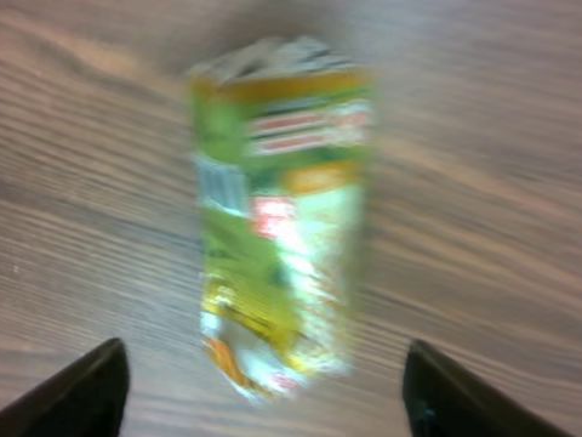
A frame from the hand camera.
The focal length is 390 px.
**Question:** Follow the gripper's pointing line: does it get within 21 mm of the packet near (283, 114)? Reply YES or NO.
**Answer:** NO

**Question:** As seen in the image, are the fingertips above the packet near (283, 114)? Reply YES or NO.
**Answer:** NO

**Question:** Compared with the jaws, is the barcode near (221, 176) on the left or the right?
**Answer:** left

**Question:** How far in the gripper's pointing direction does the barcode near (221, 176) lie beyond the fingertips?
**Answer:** around 49 mm

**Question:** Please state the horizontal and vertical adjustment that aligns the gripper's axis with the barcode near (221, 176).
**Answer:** 14 mm to the left and 30 mm up

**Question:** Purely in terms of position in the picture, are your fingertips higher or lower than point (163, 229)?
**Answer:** lower

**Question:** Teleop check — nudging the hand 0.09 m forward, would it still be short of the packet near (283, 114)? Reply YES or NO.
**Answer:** NO

